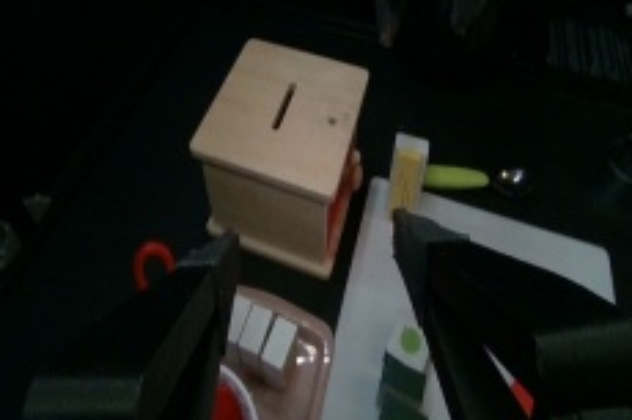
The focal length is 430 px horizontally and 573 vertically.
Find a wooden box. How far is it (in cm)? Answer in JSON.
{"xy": [281, 152], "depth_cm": 40.1}
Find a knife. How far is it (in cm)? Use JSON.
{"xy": [449, 179], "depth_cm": 50.1}
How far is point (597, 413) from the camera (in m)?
0.072
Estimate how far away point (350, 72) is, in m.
0.458
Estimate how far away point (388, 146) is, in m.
0.545
